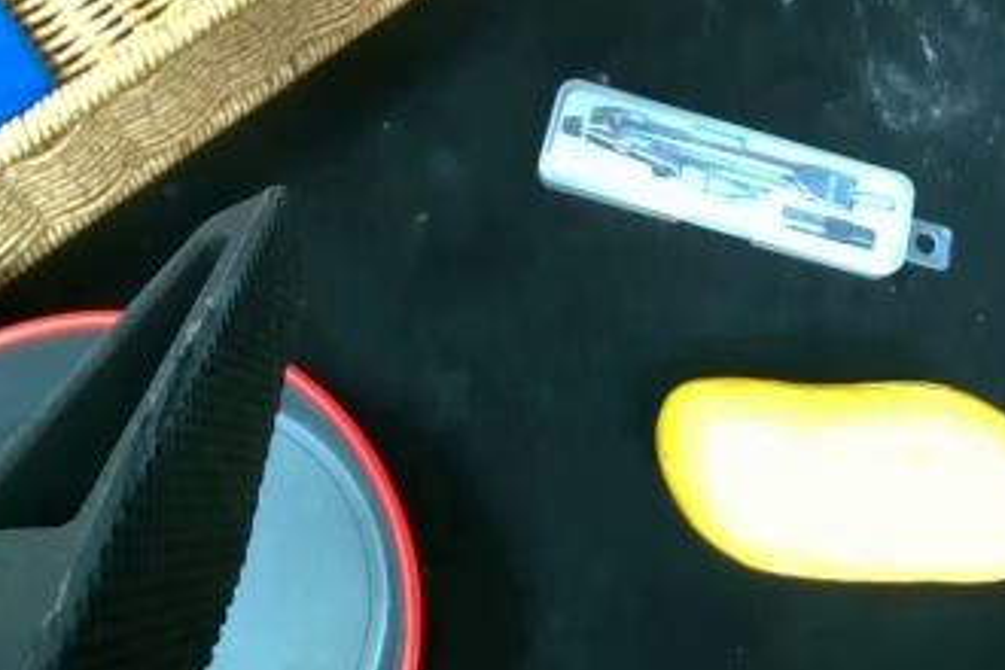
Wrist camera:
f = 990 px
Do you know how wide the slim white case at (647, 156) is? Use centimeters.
3.6 centimeters

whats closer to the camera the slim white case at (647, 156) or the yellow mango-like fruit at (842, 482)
the yellow mango-like fruit

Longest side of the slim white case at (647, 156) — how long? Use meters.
0.145 meters

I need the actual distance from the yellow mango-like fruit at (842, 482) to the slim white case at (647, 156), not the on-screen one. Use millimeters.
119 millimeters

